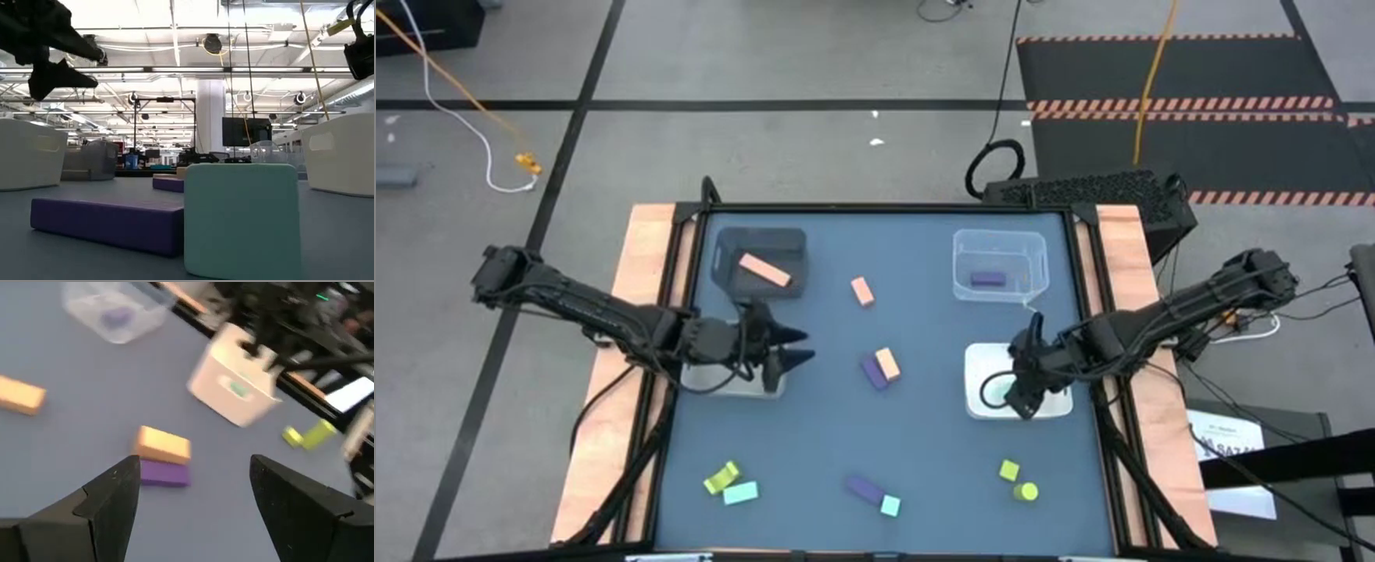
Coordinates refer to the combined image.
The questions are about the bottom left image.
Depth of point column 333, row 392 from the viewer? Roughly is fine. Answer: It's about 76cm away.
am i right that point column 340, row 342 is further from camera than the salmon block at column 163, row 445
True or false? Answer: True.
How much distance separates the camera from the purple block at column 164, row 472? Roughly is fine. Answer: It's 28cm away.
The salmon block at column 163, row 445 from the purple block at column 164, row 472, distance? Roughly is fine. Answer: It's about 3cm.
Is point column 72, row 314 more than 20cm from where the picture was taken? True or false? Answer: True.
